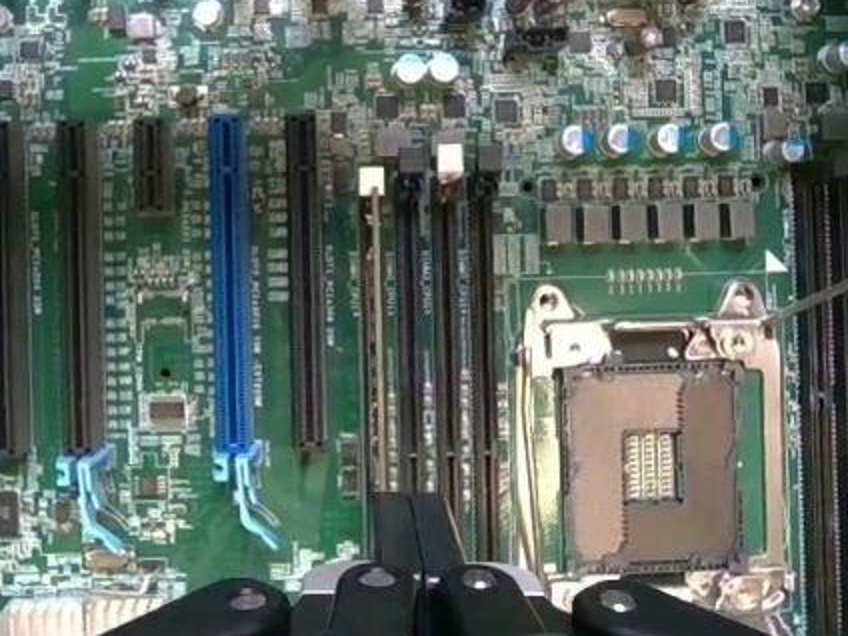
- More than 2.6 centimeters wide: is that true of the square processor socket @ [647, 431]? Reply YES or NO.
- YES
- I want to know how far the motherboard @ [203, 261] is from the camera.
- about 22.1 centimeters
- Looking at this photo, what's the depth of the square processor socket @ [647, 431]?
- about 22.2 centimeters
